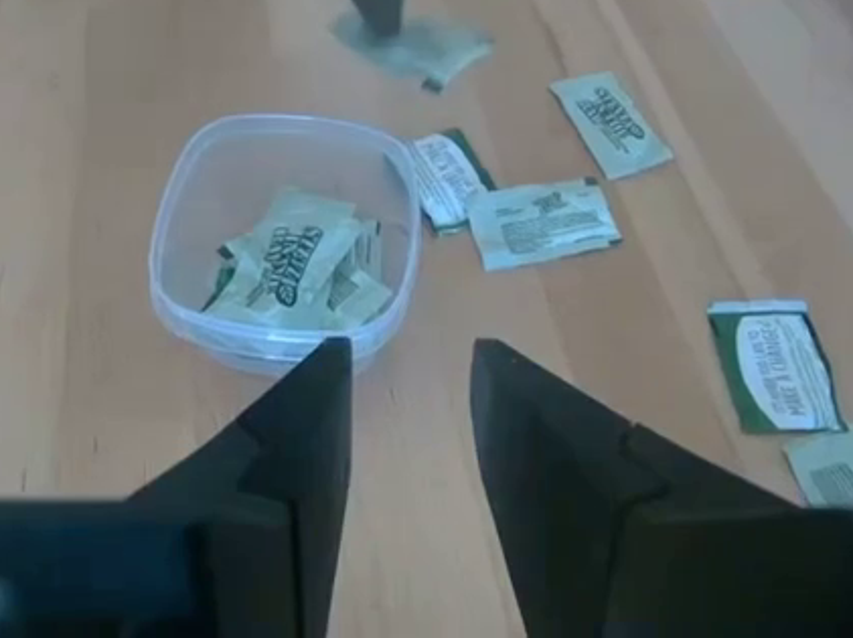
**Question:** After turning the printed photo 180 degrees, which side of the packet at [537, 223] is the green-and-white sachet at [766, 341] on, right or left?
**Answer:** left

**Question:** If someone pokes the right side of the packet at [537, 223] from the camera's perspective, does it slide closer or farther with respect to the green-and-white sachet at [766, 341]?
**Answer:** farther

